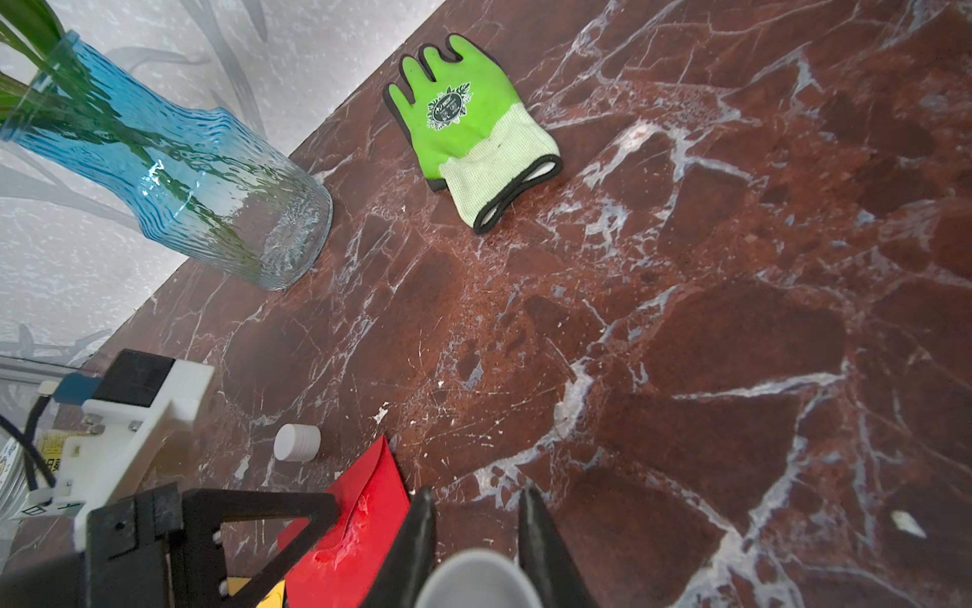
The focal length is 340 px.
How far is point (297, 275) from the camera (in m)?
0.350
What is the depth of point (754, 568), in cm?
12.7
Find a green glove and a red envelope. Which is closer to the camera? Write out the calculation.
Green glove: pixel (487, 153), depth ≈ 26.3 cm
Red envelope: pixel (329, 581), depth ≈ 21.1 cm
Depths: 21.1 < 26.3
Closer to the camera: red envelope
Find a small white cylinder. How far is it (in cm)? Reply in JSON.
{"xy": [298, 438], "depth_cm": 24.6}
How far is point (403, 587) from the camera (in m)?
0.062
